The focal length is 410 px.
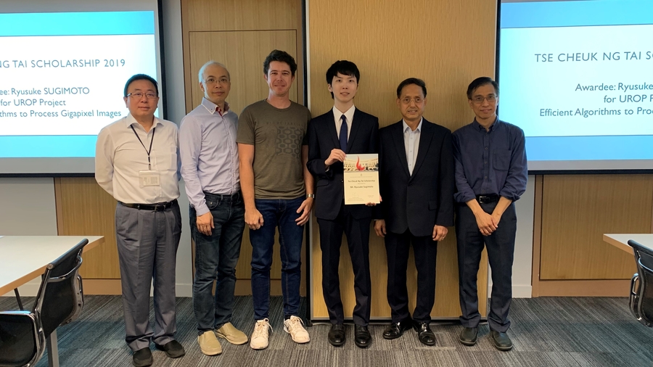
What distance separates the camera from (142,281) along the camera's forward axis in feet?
8.02

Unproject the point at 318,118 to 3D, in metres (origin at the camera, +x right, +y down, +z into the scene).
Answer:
(-0.05, -0.41, 2.60)

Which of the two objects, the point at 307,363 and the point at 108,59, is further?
the point at 108,59

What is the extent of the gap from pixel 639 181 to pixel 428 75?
2.07m

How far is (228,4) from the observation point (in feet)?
10.9

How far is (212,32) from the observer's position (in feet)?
11.0

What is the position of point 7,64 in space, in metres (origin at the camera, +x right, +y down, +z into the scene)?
(-2.59, -0.96, 3.33)

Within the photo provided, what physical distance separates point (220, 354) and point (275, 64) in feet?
6.03

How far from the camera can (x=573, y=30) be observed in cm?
317

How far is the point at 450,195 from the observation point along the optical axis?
2.58m

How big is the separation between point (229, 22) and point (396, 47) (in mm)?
1430

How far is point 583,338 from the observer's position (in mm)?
2777

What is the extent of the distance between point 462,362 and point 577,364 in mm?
686

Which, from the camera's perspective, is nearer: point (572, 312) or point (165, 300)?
point (165, 300)

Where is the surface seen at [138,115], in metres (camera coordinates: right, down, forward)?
(-1.08, -0.39, 2.37)

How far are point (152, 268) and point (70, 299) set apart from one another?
51cm

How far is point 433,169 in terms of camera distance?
8.41 ft

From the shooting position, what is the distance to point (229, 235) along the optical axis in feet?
8.64

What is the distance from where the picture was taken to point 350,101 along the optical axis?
102 inches

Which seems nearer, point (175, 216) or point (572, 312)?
point (175, 216)

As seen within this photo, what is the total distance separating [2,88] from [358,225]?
10.2 ft
